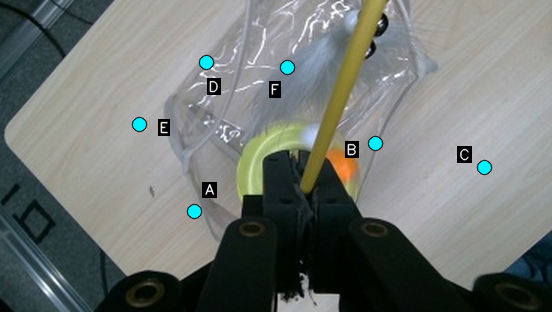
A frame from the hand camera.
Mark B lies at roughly 0.411 m from the camera.
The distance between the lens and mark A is 0.431 m.
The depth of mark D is 0.421 m.
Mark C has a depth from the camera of 0.401 m.
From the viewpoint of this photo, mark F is 0.416 m away.
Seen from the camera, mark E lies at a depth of 0.435 m.
